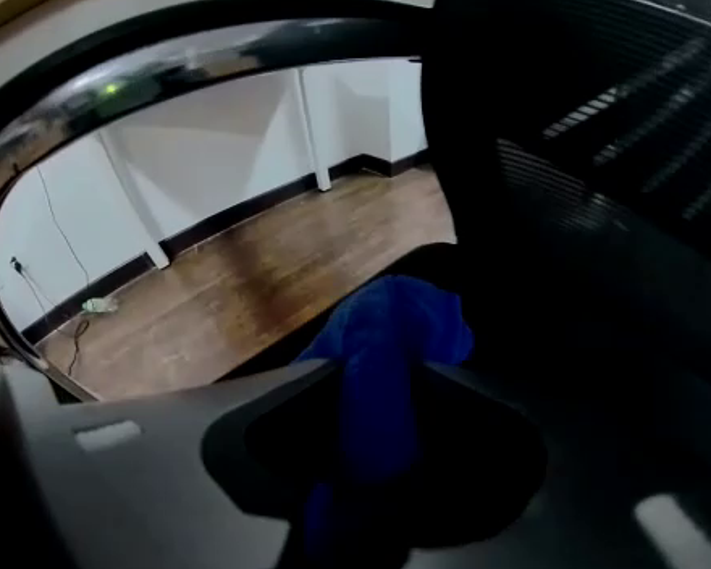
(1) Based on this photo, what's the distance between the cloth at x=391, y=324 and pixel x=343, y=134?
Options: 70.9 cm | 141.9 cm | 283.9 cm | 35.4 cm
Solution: 141.9 cm
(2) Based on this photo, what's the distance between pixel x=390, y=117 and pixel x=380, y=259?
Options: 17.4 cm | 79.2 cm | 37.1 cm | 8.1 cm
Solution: 79.2 cm
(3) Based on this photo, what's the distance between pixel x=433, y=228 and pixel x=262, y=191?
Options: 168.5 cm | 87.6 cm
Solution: 87.6 cm
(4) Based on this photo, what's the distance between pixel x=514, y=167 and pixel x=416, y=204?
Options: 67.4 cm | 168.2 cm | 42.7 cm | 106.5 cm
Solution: 106.5 cm
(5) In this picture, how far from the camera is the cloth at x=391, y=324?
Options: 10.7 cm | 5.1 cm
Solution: 10.7 cm
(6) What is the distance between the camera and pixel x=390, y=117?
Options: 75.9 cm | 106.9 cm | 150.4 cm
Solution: 106.9 cm
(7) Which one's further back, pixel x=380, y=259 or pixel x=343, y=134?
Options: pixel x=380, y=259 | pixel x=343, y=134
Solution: pixel x=343, y=134
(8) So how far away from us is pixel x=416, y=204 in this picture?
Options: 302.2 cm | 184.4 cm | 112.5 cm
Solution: 112.5 cm
